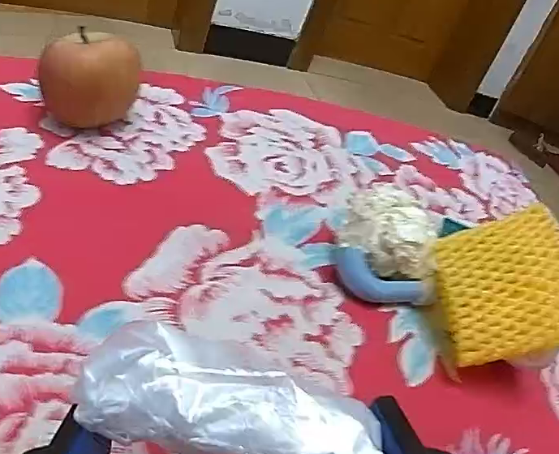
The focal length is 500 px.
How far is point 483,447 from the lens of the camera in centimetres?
22.5

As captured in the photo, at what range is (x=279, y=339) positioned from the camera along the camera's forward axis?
23.6 cm

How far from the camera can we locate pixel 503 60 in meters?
2.202

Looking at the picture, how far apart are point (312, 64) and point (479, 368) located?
198.3 centimetres

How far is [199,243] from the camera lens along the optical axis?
267 mm

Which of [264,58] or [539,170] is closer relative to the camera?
[264,58]

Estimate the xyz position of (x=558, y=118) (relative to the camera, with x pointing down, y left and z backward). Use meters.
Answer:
(-0.649, -1.602, -2.500)

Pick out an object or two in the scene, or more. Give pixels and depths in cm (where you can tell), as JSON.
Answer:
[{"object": "apple", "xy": [89, 77], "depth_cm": 27.9}, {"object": "crumpled clear plastic bag", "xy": [234, 428]}, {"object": "white crumpled tissue", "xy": [392, 229], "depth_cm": 26.6}, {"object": "red floral tablecloth", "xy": [88, 241], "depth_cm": 24.0}, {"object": "yellow foam net", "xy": [505, 286]}]

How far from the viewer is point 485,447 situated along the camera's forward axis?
22.6 centimetres

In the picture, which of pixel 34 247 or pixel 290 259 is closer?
pixel 34 247

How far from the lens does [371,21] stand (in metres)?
2.152

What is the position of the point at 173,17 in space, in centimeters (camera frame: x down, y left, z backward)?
(-85.5, 41.3, -186.0)

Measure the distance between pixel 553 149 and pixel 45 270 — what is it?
2993 millimetres

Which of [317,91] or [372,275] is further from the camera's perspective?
[317,91]

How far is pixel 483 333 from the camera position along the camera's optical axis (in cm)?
23.9

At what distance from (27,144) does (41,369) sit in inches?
6.40

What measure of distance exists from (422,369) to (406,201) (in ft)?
0.307

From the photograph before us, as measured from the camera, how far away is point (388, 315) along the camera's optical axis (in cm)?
27.4
